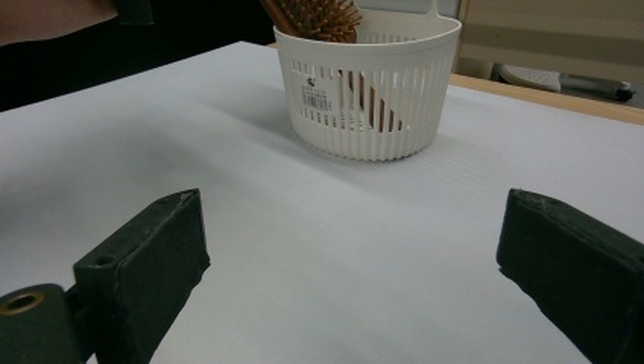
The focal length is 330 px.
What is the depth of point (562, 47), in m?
1.16
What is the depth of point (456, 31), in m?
0.24
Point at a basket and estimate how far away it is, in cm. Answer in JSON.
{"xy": [365, 87], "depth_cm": 24.6}
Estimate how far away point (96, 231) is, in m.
0.24
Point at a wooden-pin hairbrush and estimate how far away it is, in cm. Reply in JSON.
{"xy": [322, 20], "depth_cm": 29.1}
